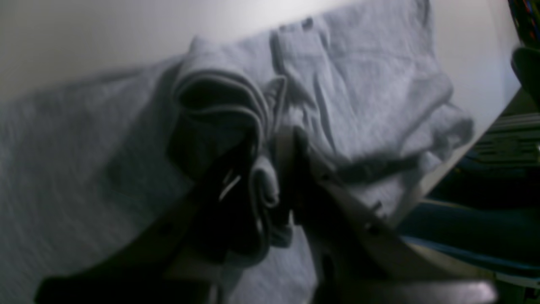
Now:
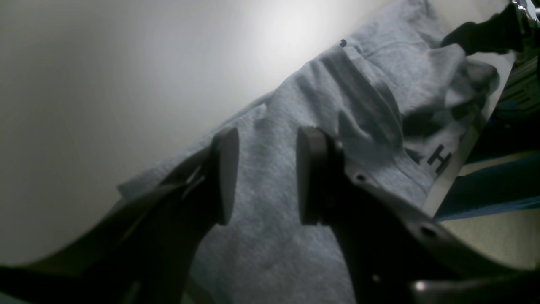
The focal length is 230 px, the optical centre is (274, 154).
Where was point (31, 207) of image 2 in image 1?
out of view
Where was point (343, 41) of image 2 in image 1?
[309, 21]
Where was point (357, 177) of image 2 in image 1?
on the gripper
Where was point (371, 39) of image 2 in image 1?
[348, 30]
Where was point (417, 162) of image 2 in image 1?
hidden
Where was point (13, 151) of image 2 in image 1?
out of view
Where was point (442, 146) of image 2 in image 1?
[381, 203]
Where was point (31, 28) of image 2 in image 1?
out of view
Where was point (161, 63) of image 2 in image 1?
out of view
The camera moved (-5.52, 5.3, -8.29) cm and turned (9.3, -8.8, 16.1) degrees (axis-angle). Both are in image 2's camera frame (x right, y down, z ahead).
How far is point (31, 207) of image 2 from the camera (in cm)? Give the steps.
In image 1: out of view, so can't triangulate
Depth by eye ≈ 15.1 cm
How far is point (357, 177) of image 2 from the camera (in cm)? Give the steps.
In image 1: it moves with the camera, so can't triangulate
Depth by eye ≈ 8.2 cm
